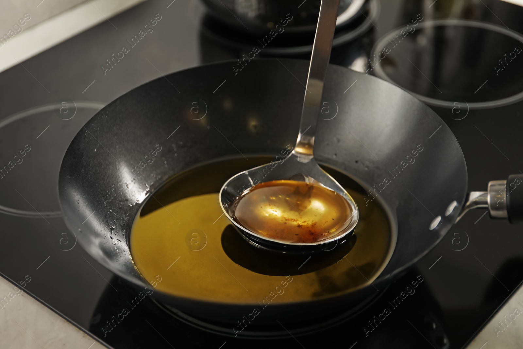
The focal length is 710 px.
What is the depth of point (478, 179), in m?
0.508
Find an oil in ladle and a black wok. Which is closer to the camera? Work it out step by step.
Oil in ladle: pixel (292, 211), depth ≈ 49.6 cm
Black wok: pixel (231, 131), depth ≈ 56.3 cm
Comparison: 49.6 < 56.3
Closer to the camera: oil in ladle
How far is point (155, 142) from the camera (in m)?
0.541
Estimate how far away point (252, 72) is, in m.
0.555
